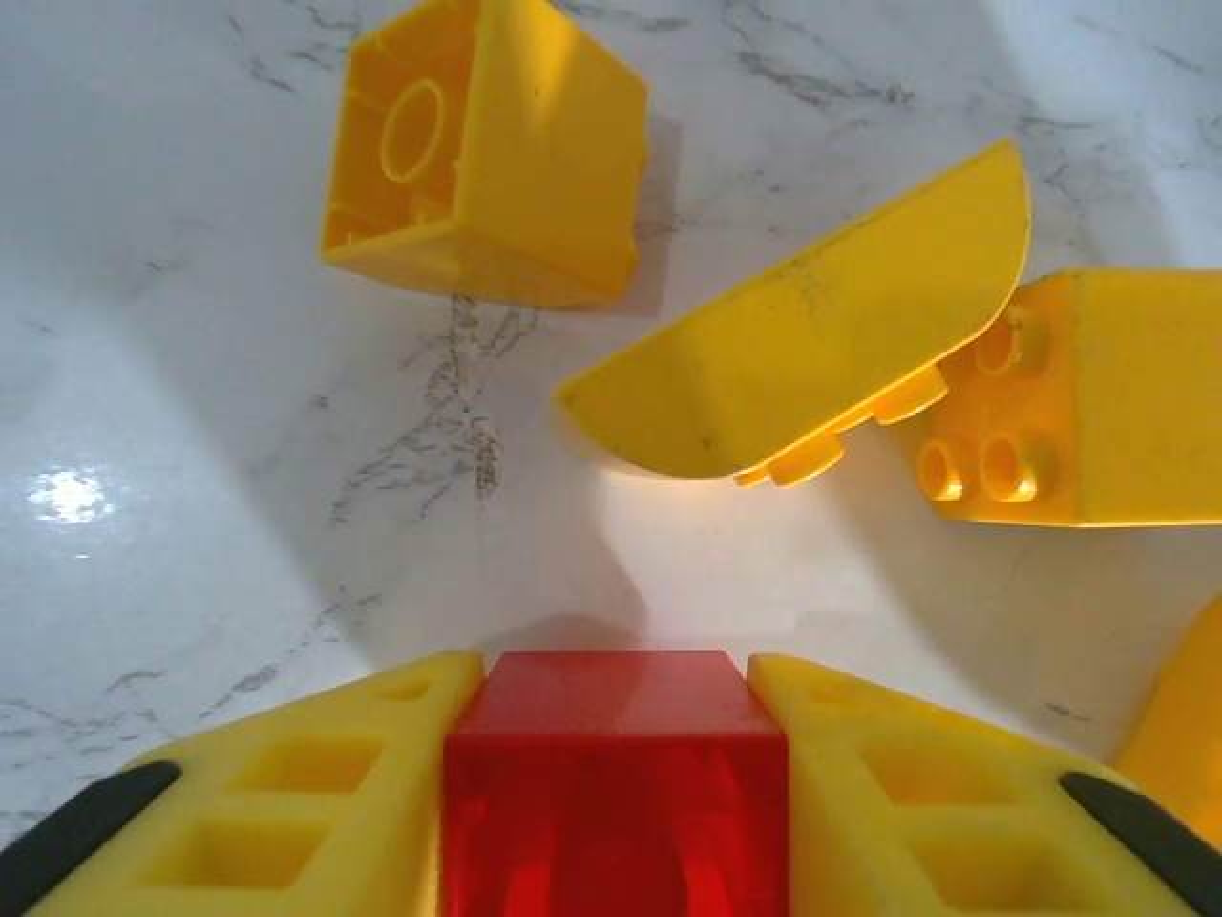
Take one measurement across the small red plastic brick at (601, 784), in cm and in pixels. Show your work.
Actual size ≈ 3.2 cm
Endpoints: (443, 784), (787, 784)
Size in pixels = 787 − 443 = 344 px
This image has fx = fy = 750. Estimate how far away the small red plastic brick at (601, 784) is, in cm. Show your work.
Depth = focal length × actual size ÷ size in pixels = 750 × 3.2 ÷ 344 = 7.0 cm
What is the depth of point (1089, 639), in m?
0.122
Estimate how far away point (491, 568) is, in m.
0.111
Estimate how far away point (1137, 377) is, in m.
0.090
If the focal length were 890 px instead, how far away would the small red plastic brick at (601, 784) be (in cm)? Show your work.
Depth = focal length × actual size ÷ size in pixels = 890 × 3.2 ÷ 344 = 8.3 cm
